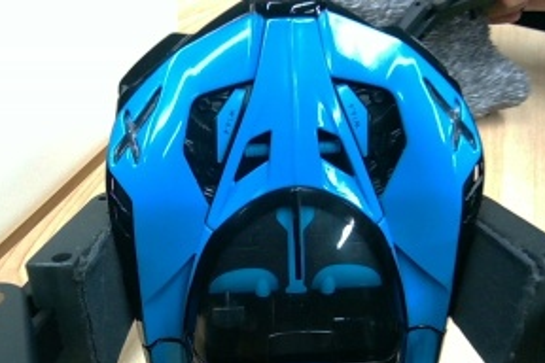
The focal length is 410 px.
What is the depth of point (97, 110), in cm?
21.3
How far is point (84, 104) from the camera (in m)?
0.203
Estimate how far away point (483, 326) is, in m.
0.085
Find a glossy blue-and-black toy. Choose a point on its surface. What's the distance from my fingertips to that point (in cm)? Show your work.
Where the fingertips would meet: pixel (279, 209), depth ≈ 10.8 cm
Glossy blue-and-black toy: pixel (296, 167), depth ≈ 7.2 cm
Ahead = object depth − fingertip depth = 7.2 − 10.8 = -3.6 cm
Right of the fingertips ≈ 0.1 cm
Down from the fingertips ≈ -0.6 cm
Total distance = √(ahead² + right² + down²) = √((-3.6)² + 0.1² + (-0.6)²) = 3.7 cm
